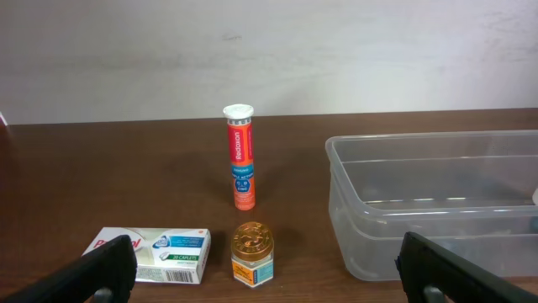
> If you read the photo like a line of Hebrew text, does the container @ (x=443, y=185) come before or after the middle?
Before.
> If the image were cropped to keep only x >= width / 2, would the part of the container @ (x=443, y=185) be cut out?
No.
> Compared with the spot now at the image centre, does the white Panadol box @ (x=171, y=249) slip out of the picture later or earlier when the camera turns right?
Earlier.
